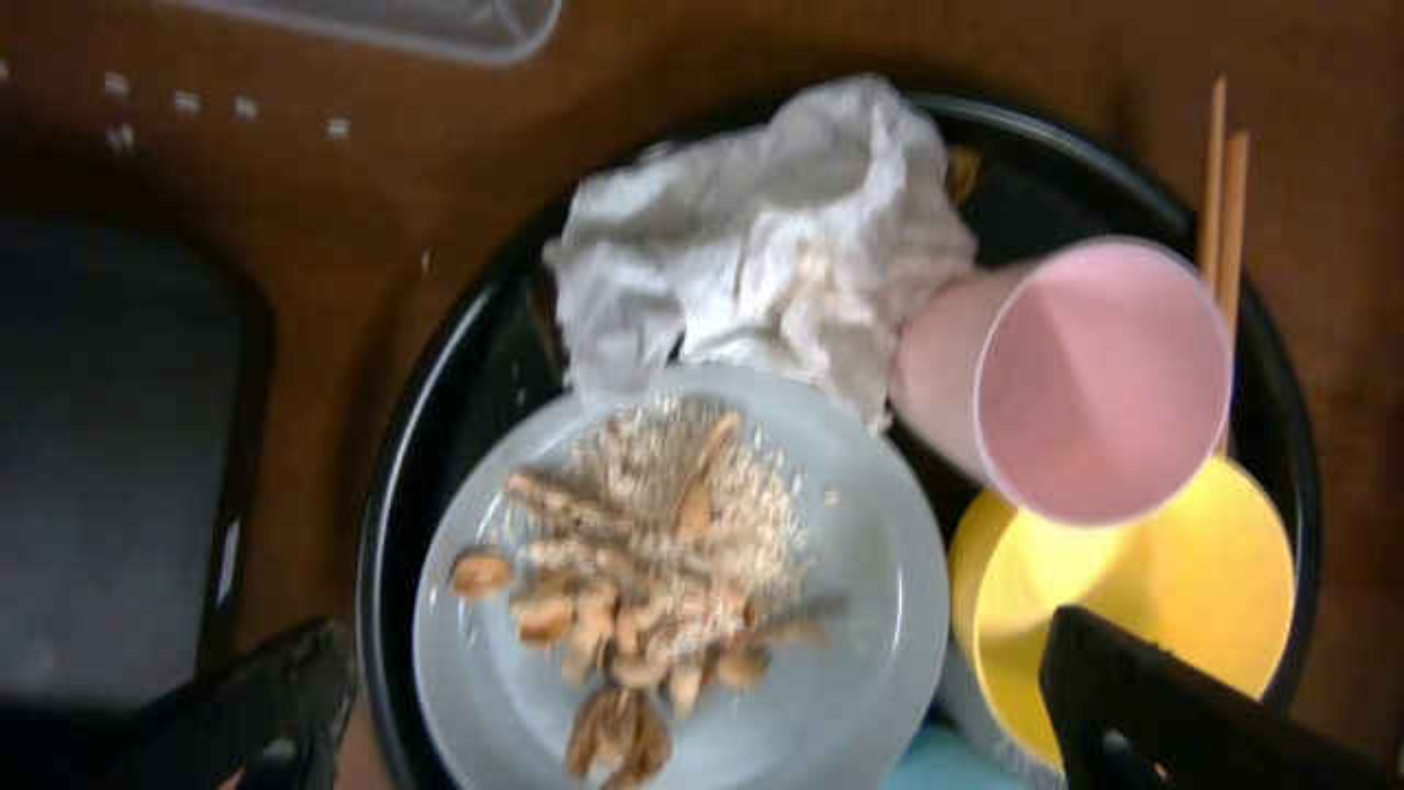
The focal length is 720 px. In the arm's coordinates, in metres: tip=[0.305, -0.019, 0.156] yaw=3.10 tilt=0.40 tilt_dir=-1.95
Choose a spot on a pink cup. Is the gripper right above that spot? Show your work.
Pink cup: at (1065, 363)
Spot straight below the gripper: (638, 460)
Error right in the image ≈ 0.145 m
Error up in the image ≈ 0.035 m
Image right, in the arm's axes = (cos(yaw), sin(yaw)) = (cos(3.10), sin(3.10)) = (-0.999, 0.042)
Image up, in the arm's axes = (-sin(yaw), cos(yaw)) = (-0.042, -0.999)
Move = error right × image right + error up × image up = 0.145 × (-0.999, 0.042) + 0.035 × (-0.042, -0.999) = (-0.146, -0.029) m
Target = tip + move = (0.305, -0.019) + (-0.146, -0.029) = (0.159, -0.048) m
Length of the move = √((-0.146)² + (-0.029)²) = 0.149 m
Lined up (within 0.02 m)? 0.149 ≥ 0.02, so no
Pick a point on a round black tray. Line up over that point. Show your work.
Round black tray: at (1060, 194)
Spot straight below the gripper: (638, 460)
Error right in the image ≈ 0.159 m
Error up in the image ≈ 0.098 m
Image right, in the arm's axes = (cos(yaw), sin(yaw)) = (cos(3.10), sin(3.10)) = (-0.999, 0.042)
Image up, in the arm's axes = (-sin(yaw), cos(yaw)) = (-0.042, -0.999)
Move = error right × image right + error up × image up = 0.159 × (-0.999, 0.042) + 0.098 × (-0.042, -0.999) = (-0.163, -0.091) m
Target = tip + move = (0.305, -0.019) + (-0.163, -0.091) = (0.142, -0.110) m
Length of the move = √((-0.163)² + (-0.091)²) = 0.187 m
Lined up already (within 0.02 m)? 0.187 ≥ 0.02, so no
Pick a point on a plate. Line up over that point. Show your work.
Plate: at (812, 734)
Spot straight below the gripper: (638, 460)
Error right in the image ≈ 0.069 m
Error up in the image ≈ -0.110 m
Image right, in the arm's axes = (cos(yaw), sin(yaw)) = (cos(3.10), sin(3.10)) = (-0.999, 0.042)
Image up, in the arm's axes = (-sin(yaw), cos(yaw)) = (-0.042, -0.999)
Move = error right × image right + error up × image up = 0.069 × (-0.999, 0.042) + (-0.110) × (-0.042, -0.999) = (-0.064, 0.113) m
Target = tip + move = (0.305, -0.019) + (-0.064, 0.113) = (0.241, 0.094) m
Length of the move = √((-0.064)² + 0.113²) = 0.130 m
Lined up already (within 0.02 m)? 0.130 ≥ 0.02, so no
